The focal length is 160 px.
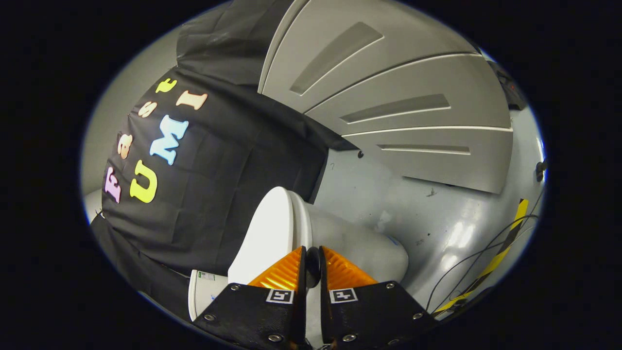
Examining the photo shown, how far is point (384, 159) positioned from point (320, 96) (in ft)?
0.860

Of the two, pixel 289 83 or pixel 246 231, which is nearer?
pixel 289 83

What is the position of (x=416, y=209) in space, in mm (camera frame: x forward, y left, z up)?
(424, -316, -101)

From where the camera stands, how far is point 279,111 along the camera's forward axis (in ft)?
3.266

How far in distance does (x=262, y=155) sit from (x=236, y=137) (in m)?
0.238

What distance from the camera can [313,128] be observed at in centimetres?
105.5

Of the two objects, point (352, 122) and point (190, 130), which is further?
point (190, 130)

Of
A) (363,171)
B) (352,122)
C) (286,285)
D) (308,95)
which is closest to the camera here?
(286,285)

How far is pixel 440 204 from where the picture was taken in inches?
13.97

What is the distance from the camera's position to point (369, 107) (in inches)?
7.74

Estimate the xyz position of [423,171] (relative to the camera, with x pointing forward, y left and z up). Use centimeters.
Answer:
(33.5, -26.9, 3.0)

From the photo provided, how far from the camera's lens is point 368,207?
0.602m

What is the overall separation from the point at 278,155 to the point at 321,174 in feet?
1.093

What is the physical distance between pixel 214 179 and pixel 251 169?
10.75 inches

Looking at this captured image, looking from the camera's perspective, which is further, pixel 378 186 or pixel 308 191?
pixel 308 191

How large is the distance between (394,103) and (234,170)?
1010 mm

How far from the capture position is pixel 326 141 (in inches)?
42.12

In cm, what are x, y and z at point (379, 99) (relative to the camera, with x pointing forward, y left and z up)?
(16.6, -8.1, 12.1)

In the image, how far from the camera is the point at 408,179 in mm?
491

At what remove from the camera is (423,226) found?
1.238 feet

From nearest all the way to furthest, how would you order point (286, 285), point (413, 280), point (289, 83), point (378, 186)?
point (286, 285) → point (289, 83) → point (413, 280) → point (378, 186)

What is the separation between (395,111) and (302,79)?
141 mm

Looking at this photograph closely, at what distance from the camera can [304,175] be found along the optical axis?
43.39 inches
